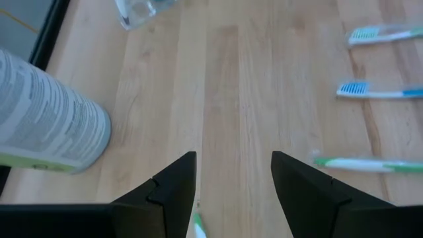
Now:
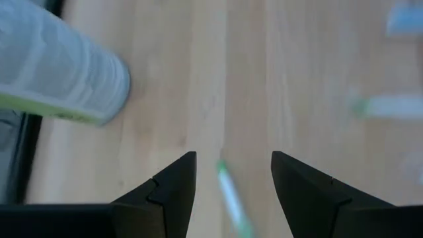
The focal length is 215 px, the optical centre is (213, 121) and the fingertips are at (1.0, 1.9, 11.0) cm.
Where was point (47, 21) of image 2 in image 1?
[35, 78]
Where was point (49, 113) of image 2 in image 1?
[22, 165]
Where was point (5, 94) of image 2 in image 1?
out of view
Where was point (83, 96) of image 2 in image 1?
[62, 147]
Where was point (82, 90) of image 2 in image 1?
[62, 141]
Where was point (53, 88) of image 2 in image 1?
[32, 141]
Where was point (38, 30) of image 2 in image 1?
[25, 88]
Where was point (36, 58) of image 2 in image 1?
[20, 114]
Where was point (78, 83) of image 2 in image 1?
[59, 135]
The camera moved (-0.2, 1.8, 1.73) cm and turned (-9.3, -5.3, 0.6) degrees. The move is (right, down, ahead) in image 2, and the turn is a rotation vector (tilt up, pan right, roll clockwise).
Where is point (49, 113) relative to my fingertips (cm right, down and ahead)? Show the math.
In image 1: (22, 165)
Lens distortion: small
Without the rotation = (22, 165) rotated by (9.3, 5.3, -0.6) degrees = (58, 129)
Shift in y = 129 - 113 = 16 px
Pixels from centre = 129 - 121 = 8 px
Depth = (focal length × move down - pixels from centre × move ahead) / shift = (215 × 1.8 - 8 × 1.73) / 16 = (387 - 13.84) / 16 = 373.16 / 16 = 23.3 cm
Right of the camera ≈ -18.0 cm
Down from the camera ≈ -0.9 cm
From the fingertips = (right, down, depth) - fingertips = (-18.0, -0.9, 23.3) - (1.0, 1.9, 11.0) = (-19.0, -2.8, 12.3) cm
Would the fingertips close on that exact spot? no
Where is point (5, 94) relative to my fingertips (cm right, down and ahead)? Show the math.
In image 1: out of view, so can't triangulate
Depth ≈ 18.1 cm
Right of the camera ≈ -17.7 cm
Down from the camera ≈ -2.3 cm
From the fingertips = (right, down, depth) - fingertips = (-17.7, -2.3, 18.1) - (1.0, 1.9, 11.0) = (-18.7, -4.2, 7.1) cm
Would the fingertips close on that exact spot? no
